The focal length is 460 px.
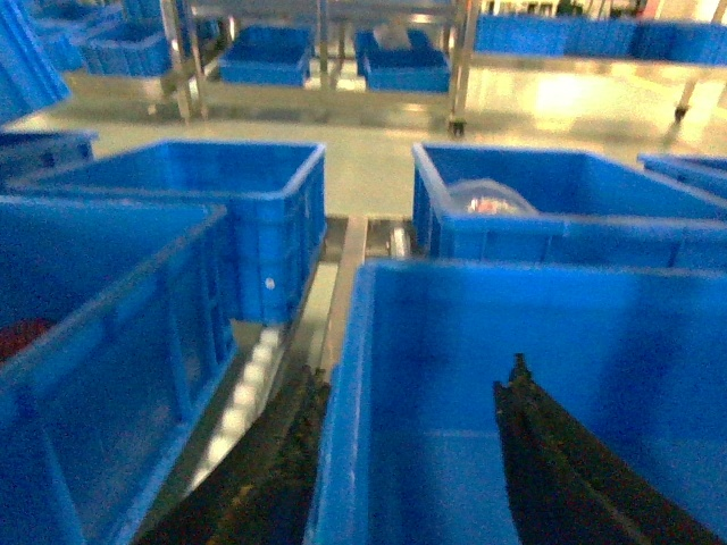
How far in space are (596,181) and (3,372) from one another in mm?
880

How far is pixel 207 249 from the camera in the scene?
16.57 inches

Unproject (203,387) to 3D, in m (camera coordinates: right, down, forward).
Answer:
(-0.158, 0.098, 0.425)

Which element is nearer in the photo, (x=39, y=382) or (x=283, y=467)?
(x=283, y=467)

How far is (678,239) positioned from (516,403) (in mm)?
462

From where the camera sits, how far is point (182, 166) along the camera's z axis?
901mm

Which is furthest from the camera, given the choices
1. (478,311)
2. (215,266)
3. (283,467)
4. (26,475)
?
(215,266)

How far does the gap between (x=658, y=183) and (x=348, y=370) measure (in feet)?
2.134

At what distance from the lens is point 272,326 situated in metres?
0.562

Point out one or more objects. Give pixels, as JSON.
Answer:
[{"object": "clear plastic bag", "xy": [489, 203]}]

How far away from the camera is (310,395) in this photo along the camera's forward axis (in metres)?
0.087

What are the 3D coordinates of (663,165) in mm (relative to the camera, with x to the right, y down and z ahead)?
(516, -210, 811)

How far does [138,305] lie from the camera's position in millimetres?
305

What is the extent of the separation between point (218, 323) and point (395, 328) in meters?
0.206

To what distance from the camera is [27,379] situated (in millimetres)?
209

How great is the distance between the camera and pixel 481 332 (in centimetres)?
33.2

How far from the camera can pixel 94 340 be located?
259mm
